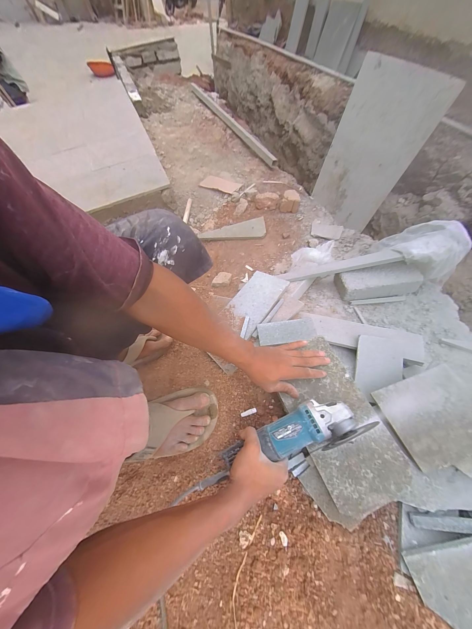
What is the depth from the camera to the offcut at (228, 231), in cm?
92.0
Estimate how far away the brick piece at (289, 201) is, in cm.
95.2
